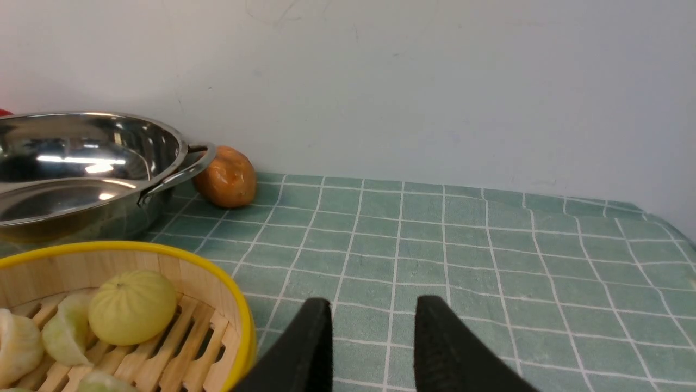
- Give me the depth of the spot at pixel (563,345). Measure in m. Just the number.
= 0.386
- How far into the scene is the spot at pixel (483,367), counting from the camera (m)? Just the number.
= 0.083
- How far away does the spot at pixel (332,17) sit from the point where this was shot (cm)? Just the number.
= 53.2
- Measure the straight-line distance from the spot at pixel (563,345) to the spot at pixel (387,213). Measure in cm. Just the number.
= 23.7
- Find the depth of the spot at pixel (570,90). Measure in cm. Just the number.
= 53.8
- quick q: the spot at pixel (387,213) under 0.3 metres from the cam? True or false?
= False
